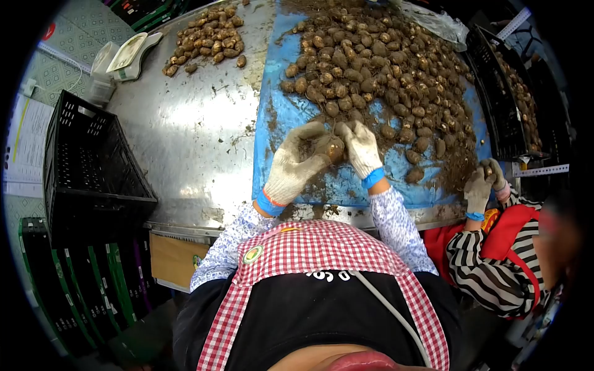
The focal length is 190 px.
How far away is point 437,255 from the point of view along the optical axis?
1.659 ft

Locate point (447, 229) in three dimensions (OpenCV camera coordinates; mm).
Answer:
(550, 165, 506)

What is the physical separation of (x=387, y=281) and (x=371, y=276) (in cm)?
2.3

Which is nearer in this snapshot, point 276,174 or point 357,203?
point 276,174

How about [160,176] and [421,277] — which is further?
[160,176]

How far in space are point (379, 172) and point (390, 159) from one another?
0.205m

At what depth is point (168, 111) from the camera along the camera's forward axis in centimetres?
57.6

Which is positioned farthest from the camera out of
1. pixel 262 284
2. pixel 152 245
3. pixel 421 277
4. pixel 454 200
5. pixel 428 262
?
pixel 152 245

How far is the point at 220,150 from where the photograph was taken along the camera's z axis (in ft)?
1.802

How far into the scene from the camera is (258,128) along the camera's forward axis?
53.8cm

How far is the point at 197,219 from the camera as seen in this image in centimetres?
54.1

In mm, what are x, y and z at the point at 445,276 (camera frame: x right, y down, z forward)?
(550, 339, 468)

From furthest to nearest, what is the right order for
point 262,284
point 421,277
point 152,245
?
point 152,245, point 421,277, point 262,284

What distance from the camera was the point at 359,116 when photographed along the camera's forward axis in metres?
0.484

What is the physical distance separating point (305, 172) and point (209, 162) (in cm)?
38.7

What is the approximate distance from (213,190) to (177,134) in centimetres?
25.3

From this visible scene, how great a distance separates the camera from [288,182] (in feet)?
0.940

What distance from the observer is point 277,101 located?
0.540 metres

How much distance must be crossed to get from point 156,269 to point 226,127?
892 mm

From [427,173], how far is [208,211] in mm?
685

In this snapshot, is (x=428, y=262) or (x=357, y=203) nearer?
(x=428, y=262)

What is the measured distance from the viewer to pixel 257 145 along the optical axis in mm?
535

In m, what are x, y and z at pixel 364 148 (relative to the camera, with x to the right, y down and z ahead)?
(0.134, -0.067, 0.342)
